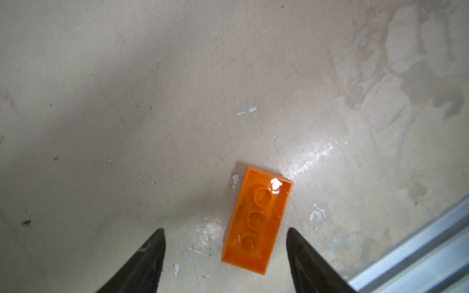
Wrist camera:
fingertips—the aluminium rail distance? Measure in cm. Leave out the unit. 15.0
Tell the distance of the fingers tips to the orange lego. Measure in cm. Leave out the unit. 2.7
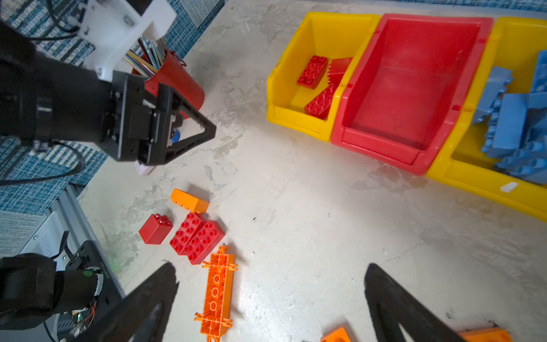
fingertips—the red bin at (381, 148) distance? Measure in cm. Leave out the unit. 23.1
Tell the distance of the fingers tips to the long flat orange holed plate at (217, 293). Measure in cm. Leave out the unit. 23.6
